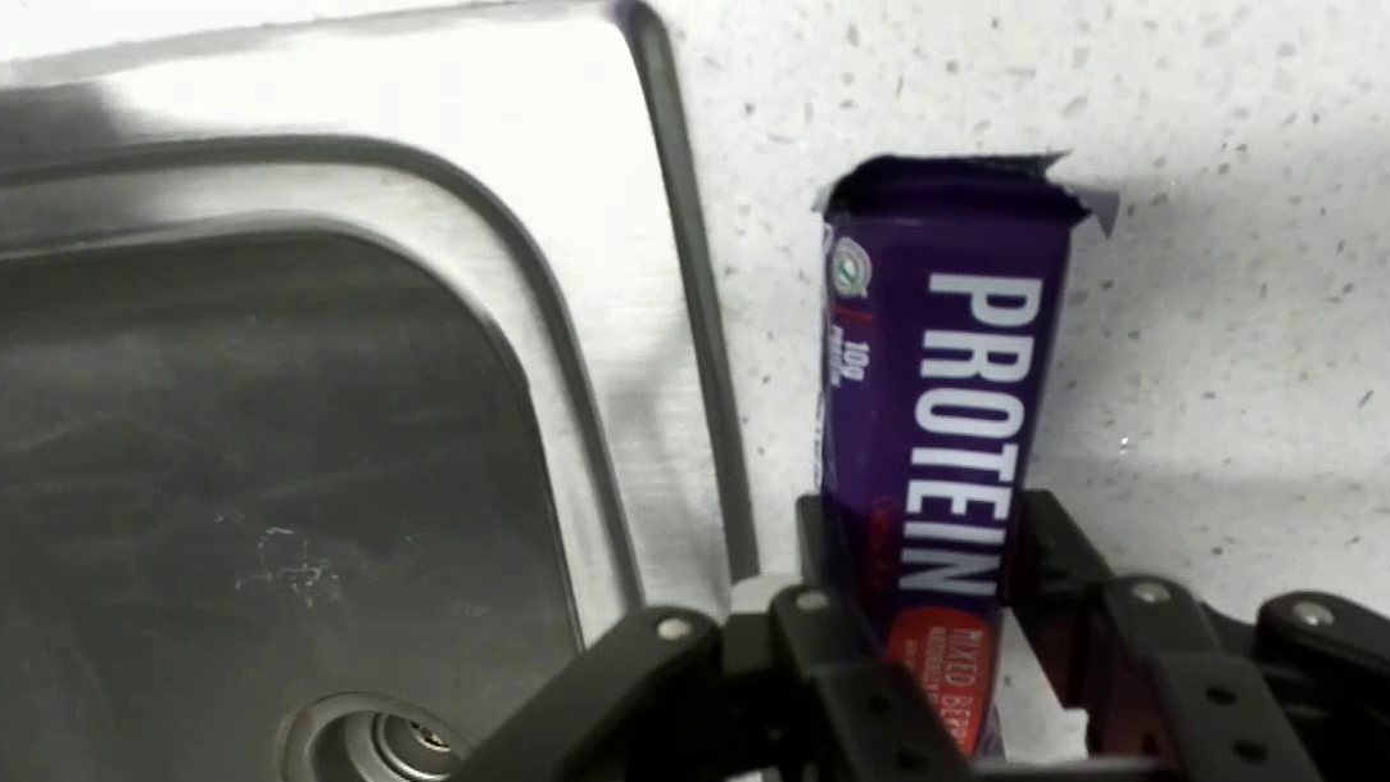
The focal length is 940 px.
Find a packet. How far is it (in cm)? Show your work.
Pixel: (941, 387)
Edges: (821, 417), (1028, 457)
Apparent span = √((1028 − 821)² + (457 − 417)²) = 211 px
Physical span ≈ 3.3 cm
Distance = focal length × physical span ÷ apparent span = 940 × 3.3 ÷ 211 = 14.7 cm
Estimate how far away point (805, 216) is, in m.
0.19
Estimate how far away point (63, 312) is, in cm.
37.3
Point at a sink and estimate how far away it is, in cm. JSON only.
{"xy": [639, 387], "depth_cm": 21.2}
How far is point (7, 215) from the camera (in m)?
0.22
